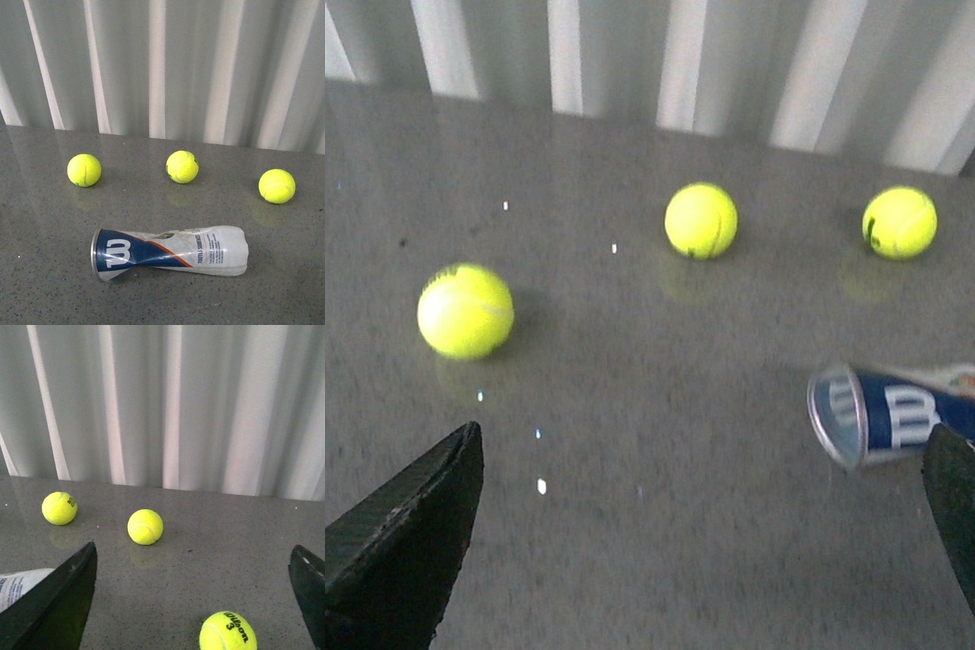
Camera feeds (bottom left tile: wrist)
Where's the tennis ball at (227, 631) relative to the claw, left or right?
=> Right.
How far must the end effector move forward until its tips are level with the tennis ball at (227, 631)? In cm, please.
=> Approximately 10.7 cm.
